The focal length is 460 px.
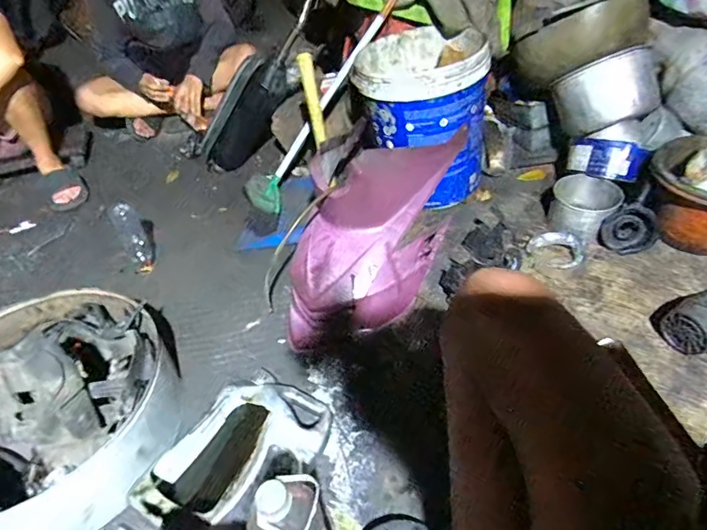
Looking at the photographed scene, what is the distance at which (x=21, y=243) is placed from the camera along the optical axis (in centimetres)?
126.8

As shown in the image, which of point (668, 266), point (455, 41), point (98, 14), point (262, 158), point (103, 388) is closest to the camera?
point (103, 388)

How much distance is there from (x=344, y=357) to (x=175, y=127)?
47.03 inches

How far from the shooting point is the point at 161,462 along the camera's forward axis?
2.327 ft

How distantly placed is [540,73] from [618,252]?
19.59 inches

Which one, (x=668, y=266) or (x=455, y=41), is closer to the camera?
(x=668, y=266)

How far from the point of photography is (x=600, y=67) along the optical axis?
1.003 metres

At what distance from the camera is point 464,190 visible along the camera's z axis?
3.840ft

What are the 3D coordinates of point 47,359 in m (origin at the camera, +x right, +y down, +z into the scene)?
(-0.454, 0.141, 0.683)

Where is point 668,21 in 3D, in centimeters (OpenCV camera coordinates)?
(72.0, -55.7, 104.8)

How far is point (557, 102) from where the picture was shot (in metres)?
1.148

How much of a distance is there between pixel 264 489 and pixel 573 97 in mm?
1024

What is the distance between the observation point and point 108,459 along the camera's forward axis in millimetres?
709

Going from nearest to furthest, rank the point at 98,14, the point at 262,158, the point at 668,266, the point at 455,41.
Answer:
the point at 668,266 → the point at 455,41 → the point at 262,158 → the point at 98,14

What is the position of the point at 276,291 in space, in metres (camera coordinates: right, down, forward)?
(-0.181, 0.063, 1.075)

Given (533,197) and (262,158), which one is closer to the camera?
(533,197)

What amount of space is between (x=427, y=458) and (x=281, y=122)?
100.6 cm

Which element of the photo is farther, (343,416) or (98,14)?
(98,14)

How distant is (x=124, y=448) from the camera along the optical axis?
0.719 meters

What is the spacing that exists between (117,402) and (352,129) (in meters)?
0.937

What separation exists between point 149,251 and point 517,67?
105.5 centimetres

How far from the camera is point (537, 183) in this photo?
1221 mm

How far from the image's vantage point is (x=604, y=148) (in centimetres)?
105.5
